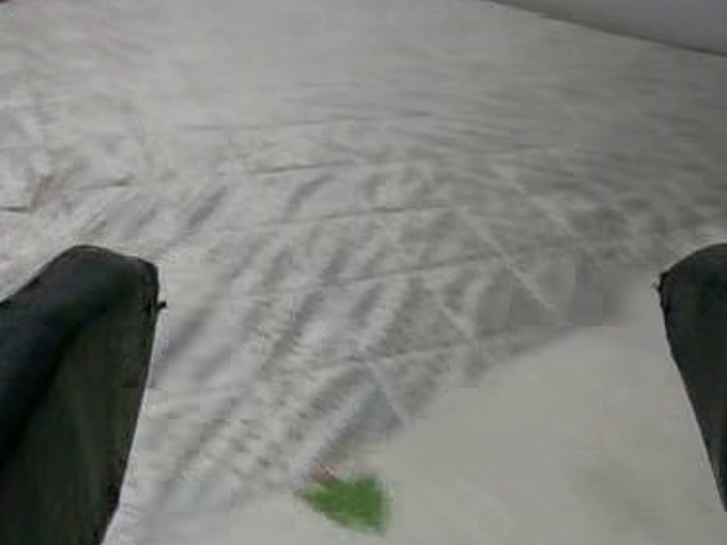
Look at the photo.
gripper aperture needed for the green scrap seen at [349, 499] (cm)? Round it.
4 cm or so.
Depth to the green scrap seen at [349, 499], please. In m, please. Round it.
Its depth is about 0.37 m.
